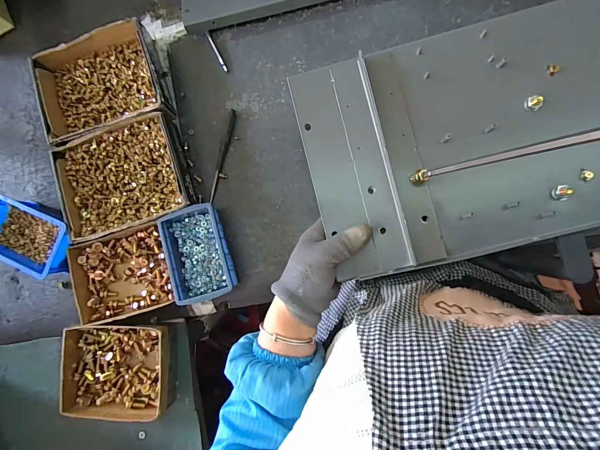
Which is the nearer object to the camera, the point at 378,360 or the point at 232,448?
the point at 378,360

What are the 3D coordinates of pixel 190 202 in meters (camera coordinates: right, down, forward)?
(-0.174, -0.035, 0.494)

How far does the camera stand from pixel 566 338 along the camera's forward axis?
0.201m

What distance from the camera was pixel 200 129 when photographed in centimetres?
56.0

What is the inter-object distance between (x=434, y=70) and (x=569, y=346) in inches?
11.80

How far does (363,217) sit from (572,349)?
20.4 centimetres

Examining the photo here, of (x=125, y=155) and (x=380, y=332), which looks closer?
(x=380, y=332)

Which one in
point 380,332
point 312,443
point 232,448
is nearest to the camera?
point 312,443

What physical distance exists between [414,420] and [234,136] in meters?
0.493

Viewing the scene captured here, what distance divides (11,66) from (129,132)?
35.3cm

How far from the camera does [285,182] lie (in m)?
0.539

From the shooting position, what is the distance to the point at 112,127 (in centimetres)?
52.4

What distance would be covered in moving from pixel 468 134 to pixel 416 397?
0.284 metres

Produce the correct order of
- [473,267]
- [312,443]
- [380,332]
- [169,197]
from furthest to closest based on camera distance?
[169,197], [473,267], [380,332], [312,443]

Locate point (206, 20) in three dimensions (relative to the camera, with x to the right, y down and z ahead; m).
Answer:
(-0.165, -0.361, 0.549)

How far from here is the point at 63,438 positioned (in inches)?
23.28

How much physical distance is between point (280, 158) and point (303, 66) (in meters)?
0.174

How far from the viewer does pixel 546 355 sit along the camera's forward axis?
192 millimetres

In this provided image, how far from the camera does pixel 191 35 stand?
585 millimetres

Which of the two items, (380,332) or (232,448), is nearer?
(380,332)

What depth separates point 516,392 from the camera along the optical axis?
0.580 ft

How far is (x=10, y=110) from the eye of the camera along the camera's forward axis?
2.036 feet

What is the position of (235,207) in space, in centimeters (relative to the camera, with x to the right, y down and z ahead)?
(-11.2, -3.1, 54.0)
